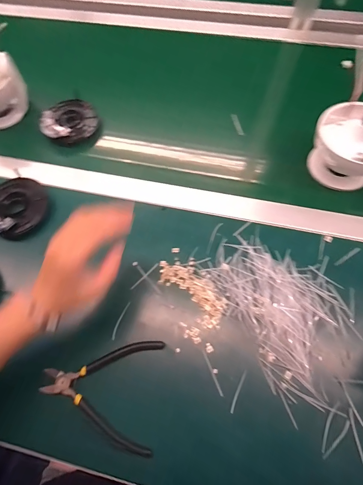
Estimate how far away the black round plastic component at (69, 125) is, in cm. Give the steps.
Edges: (39, 122), (100, 122)
True size across the view ≈ 11.1 cm
Size in pixels = 100 − 39 = 61 px
Focal length ≈ 280 px
Distance from the camera = focal length × true size ÷ size in pixels = 280 × 11.1 ÷ 61 = 51.0 cm
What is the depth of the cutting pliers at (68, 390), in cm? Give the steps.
Edges: (44, 370), (152, 455)
True size across the view ≈ 16.6 cm
Size in pixels = √((152 − 44)² + (455 − 370)²) = 137 px
Distance from the camera = focal length × true size ÷ size in pixels = 280 × 16.6 ÷ 137 = 33.9 cm
